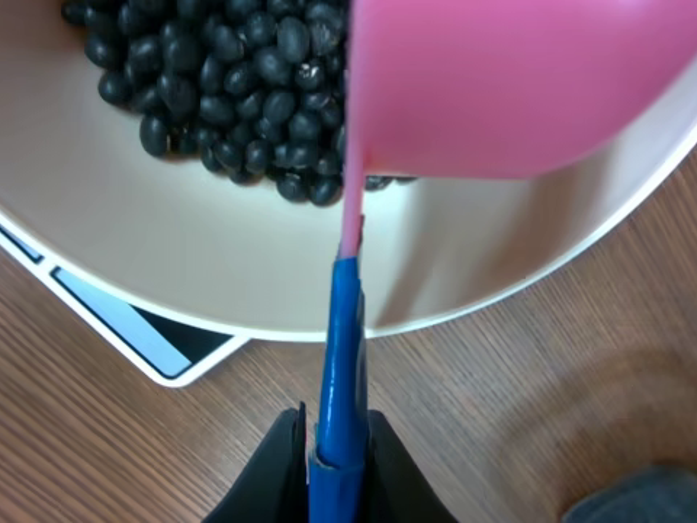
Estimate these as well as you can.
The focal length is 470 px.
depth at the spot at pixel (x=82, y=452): 24 centimetres.
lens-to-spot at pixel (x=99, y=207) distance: 11 centimetres.
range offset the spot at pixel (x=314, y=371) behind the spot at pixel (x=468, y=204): 10 centimetres.
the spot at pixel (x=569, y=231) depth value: 10 centimetres.
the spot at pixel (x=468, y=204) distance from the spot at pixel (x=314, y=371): 13 centimetres.
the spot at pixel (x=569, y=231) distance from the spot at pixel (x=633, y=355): 16 centimetres.
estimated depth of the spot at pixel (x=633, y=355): 23 centimetres.
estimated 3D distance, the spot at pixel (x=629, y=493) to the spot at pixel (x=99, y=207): 27 centimetres.
